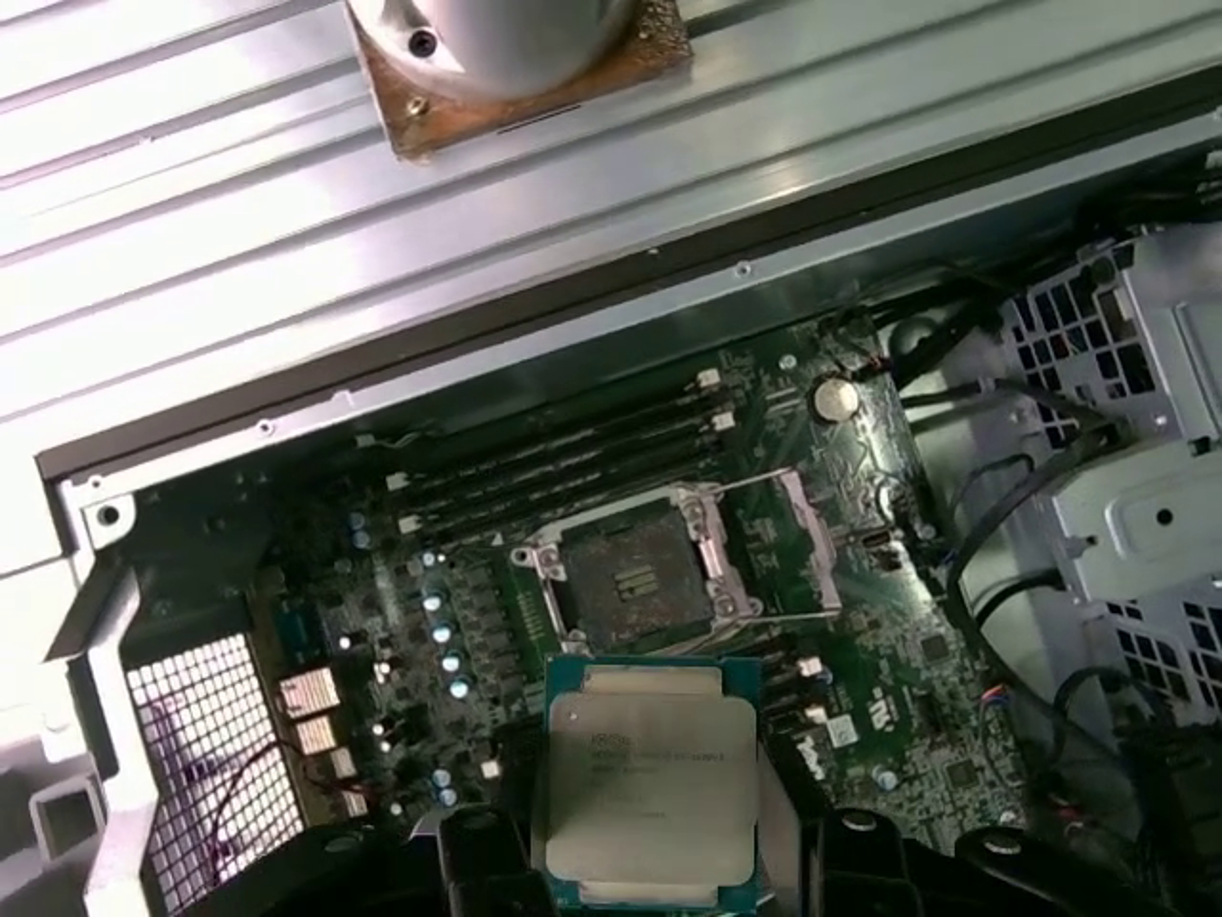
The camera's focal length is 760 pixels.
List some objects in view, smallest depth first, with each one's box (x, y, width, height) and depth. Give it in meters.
1. green computer motherboard: [273, 315, 749, 535]; 0.351 m
2. copper base heatsink: [349, 0, 342, 162]; 0.374 m

